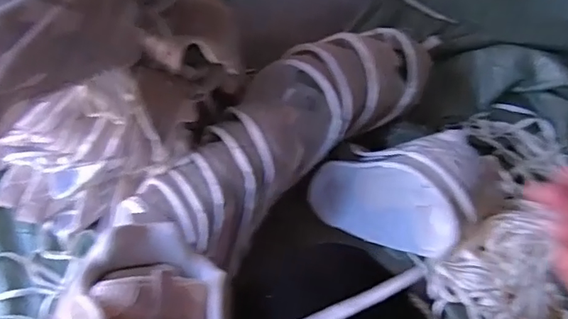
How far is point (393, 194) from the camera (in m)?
0.67
